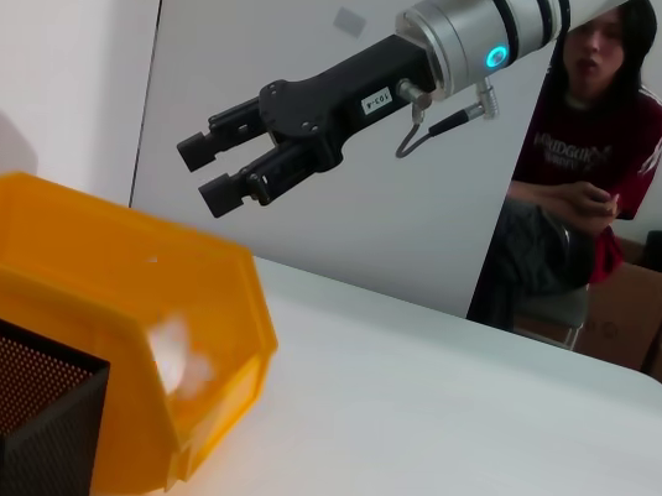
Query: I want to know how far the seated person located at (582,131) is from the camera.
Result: around 187.3 cm
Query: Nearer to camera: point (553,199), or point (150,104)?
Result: point (150,104)
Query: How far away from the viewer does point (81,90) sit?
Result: around 69.5 cm
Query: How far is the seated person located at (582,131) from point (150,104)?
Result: around 133.4 cm
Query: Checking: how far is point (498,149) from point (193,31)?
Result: around 33.9 cm
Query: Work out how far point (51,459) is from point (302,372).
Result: around 30.2 cm
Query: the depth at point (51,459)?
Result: around 31.7 cm
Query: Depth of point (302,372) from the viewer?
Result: around 60.3 cm
